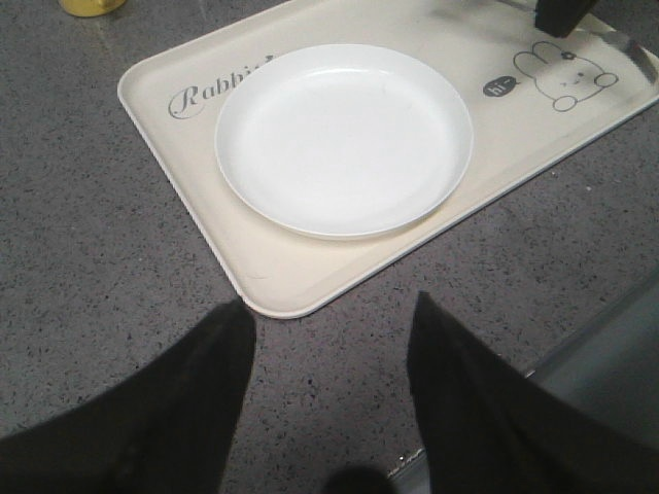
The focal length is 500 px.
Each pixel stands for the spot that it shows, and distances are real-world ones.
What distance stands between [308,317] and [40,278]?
0.17 metres

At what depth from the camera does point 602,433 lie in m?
0.07

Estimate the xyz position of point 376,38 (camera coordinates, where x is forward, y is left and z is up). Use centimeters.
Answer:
(44.0, -4.0, 16.1)

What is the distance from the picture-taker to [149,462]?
0.07 m

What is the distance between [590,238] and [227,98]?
28.4 cm

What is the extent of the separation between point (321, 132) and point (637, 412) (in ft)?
0.86

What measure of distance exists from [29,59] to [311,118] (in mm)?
263

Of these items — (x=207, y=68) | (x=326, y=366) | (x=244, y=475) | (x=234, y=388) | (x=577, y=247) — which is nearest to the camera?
(x=234, y=388)

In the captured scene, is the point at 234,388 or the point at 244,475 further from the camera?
the point at 244,475

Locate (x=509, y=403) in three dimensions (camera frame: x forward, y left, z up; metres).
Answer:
(0.078, -0.027, -0.028)

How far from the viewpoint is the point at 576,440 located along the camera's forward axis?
69mm

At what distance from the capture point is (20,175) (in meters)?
0.37

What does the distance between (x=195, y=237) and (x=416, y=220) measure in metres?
0.15

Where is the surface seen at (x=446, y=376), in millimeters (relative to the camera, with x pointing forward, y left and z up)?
(98, -22, -29)

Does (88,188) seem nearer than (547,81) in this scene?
Yes

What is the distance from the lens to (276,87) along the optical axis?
400mm

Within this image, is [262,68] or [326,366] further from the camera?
[262,68]

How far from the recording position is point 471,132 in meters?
0.36

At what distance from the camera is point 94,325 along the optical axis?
30.5cm

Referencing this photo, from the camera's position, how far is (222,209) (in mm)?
347

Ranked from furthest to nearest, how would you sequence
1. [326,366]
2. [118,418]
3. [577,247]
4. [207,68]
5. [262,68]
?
[207,68]
[262,68]
[577,247]
[326,366]
[118,418]

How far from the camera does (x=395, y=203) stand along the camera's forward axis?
343 millimetres

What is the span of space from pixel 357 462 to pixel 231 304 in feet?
0.58
